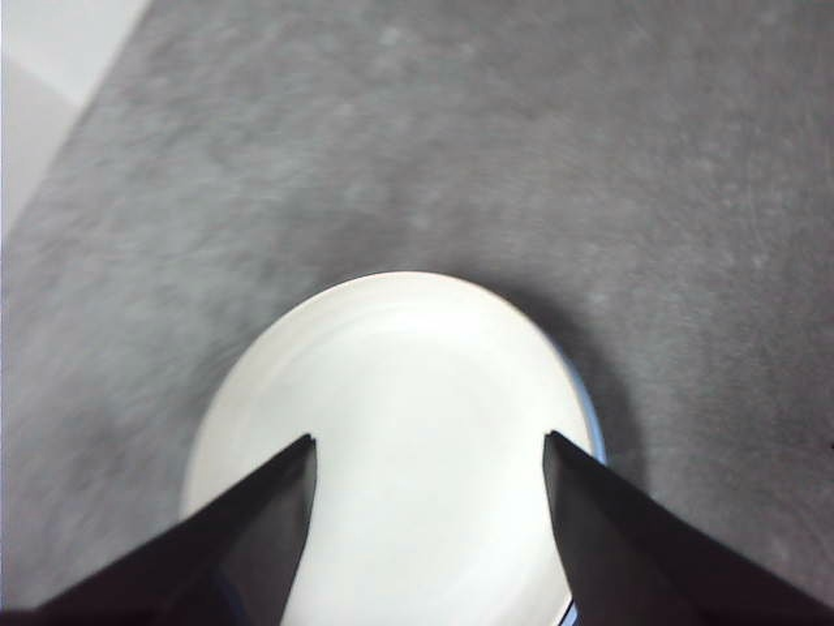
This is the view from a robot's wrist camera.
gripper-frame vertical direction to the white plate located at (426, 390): down
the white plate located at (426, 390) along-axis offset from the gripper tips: 15.8 cm
